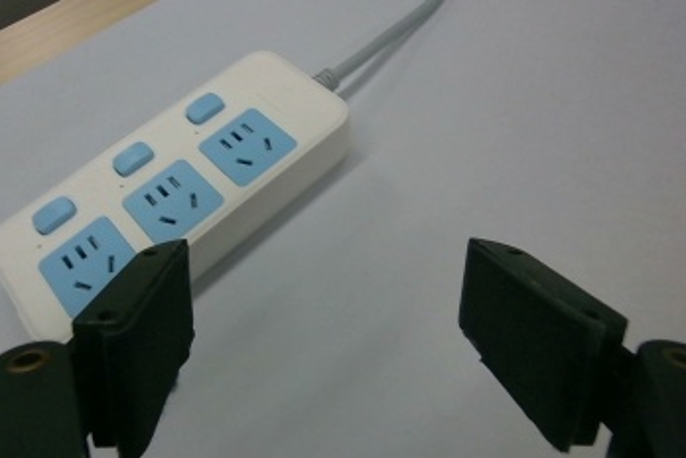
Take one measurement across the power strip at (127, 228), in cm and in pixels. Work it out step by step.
Actual size ~ 16.4 cm
Endpoints: (15, 304), (332, 92)
Size in pixels = sqrt((332 - 15)**2 + (304 - 92)**2) = 381 px
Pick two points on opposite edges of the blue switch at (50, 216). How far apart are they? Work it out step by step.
Actual size ~ 1.9 cm
Endpoints: (35, 228), (71, 201)
Size in pixels = sqrt((71 - 35)**2 + (228 - 201)**2) = 45 px
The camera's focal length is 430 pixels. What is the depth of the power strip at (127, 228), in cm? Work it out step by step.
Depth = focal length * actual size / size in pixels = 430 * 16.4 / 381 = 18.5 cm
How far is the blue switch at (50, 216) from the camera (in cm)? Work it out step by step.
Depth = focal length * actual size / size in pixels = 430 * 1.9 / 45 = 18.2 cm
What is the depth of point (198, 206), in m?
0.181
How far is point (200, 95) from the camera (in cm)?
21.3
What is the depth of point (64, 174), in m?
0.237
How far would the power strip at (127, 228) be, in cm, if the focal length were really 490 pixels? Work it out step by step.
Depth = focal length * actual size / size in pixels = 490 * 16.4 / 381 = 21.1 cm
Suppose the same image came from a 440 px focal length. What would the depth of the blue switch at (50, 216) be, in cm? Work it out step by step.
Depth = focal length * actual size / size in pixels = 440 * 1.9 / 45 = 18.6 cm
